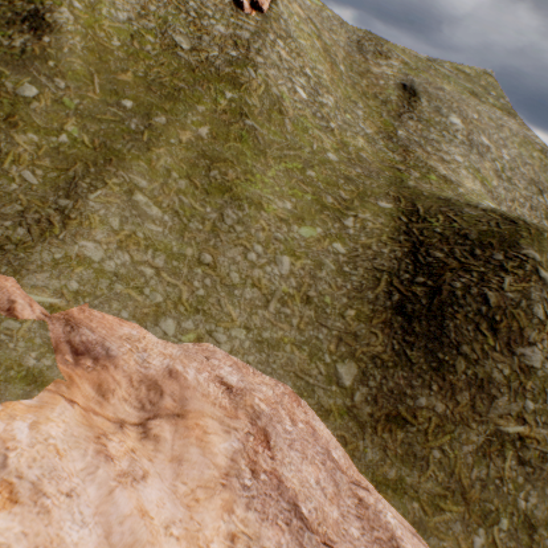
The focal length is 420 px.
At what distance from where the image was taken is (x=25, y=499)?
526 inches

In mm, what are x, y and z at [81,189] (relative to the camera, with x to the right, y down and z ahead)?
(-11255, -4893, 23528)

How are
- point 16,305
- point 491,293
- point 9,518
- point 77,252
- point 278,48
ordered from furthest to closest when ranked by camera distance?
point 278,48, point 491,293, point 77,252, point 16,305, point 9,518

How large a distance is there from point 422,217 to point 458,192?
10.2 metres

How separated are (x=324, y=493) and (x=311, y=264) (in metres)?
13.7

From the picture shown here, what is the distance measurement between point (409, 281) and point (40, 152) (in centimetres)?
2429

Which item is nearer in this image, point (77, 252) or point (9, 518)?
point (9, 518)

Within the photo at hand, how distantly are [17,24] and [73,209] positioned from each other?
18.1m

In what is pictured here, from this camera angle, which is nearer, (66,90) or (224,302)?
(224,302)

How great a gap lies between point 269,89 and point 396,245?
1836 centimetres

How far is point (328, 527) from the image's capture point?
1744cm

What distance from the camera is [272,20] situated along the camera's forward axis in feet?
146

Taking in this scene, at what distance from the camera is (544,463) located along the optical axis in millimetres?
24319

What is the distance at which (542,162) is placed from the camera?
202ft

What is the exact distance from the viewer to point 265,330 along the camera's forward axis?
78.3 ft

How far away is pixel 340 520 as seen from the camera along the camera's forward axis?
708 inches

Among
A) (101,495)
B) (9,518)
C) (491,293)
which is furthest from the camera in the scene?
(491,293)

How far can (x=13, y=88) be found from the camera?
85.8 ft

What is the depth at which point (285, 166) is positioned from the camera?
109 feet

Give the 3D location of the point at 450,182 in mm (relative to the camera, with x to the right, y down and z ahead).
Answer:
(16481, -8723, 42581)

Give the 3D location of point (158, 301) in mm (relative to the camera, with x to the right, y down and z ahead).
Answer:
(-6148, 1430, 21678)

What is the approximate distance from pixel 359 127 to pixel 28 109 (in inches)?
1245
